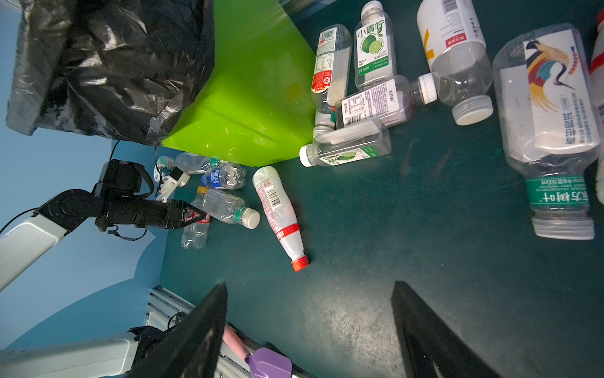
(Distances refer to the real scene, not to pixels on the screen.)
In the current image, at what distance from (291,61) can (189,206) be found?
404mm

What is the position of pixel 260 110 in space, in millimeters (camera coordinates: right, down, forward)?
(-63, -85, 305)

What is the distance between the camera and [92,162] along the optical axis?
64.6 centimetres

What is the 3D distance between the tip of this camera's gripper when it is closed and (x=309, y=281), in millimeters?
338

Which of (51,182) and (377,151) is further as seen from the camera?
(51,182)

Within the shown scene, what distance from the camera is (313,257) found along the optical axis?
0.405 metres

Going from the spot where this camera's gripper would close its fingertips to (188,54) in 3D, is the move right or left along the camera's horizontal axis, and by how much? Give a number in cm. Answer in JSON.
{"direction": "left", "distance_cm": 10.9}

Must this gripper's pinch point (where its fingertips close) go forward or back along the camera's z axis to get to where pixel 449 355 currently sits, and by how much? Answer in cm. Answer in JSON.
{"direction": "back", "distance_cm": 3.6}

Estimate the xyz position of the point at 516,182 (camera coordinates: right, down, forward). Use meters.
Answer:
(0.262, 0.011, 0.263)

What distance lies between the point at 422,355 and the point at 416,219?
278mm

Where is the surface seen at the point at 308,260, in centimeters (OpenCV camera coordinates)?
(0.9, 15.7, 40.9)

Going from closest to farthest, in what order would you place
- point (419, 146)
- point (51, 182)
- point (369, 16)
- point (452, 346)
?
point (452, 346)
point (419, 146)
point (369, 16)
point (51, 182)

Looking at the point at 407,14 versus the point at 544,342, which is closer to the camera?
the point at 544,342

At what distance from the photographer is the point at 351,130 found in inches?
13.45

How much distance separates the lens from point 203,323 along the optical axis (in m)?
0.075

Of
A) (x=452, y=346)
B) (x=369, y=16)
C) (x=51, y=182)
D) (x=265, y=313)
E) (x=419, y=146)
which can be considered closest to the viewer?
(x=452, y=346)

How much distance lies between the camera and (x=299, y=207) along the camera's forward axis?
0.446 meters

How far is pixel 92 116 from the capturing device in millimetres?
259

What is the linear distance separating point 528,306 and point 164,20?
46.0 cm

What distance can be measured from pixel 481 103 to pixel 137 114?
0.415 meters

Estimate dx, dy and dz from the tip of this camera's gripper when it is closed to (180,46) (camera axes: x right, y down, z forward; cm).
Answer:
(-11.4, -16.0, 10.2)

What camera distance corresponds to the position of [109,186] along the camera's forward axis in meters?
0.419

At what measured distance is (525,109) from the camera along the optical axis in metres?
0.222

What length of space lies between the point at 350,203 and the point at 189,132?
0.950 ft

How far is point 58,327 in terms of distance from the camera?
0.580 meters

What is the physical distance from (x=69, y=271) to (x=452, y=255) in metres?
0.929
